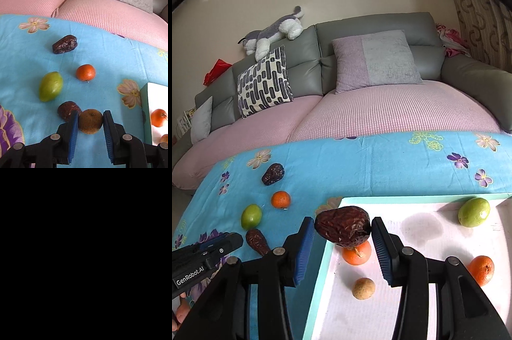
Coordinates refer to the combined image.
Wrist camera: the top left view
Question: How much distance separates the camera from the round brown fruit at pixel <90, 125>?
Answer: 11.1 centimetres

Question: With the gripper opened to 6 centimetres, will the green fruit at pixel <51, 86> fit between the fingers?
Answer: Yes

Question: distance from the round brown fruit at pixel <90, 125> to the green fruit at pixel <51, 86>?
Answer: 9.8 centimetres

